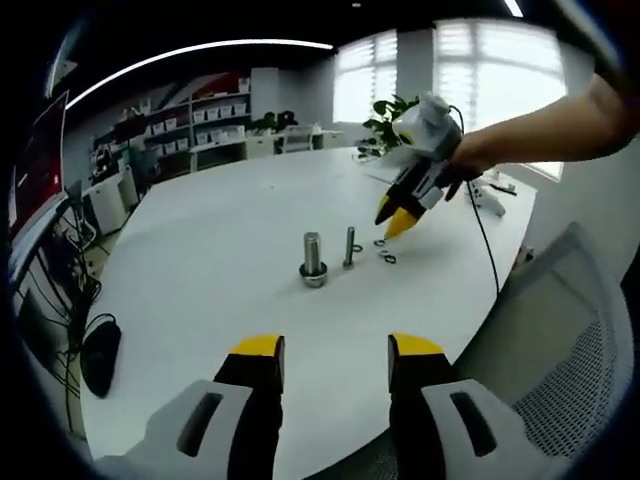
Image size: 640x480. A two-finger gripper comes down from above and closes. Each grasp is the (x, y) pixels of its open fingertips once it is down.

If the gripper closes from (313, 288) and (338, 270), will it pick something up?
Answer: No

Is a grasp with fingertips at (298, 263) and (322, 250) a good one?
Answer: Yes

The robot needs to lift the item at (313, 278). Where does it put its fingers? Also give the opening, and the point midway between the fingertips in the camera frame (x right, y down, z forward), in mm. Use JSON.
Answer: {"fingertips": [[289, 261], [335, 257]], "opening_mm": 55, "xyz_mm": [-23, 19, 251]}

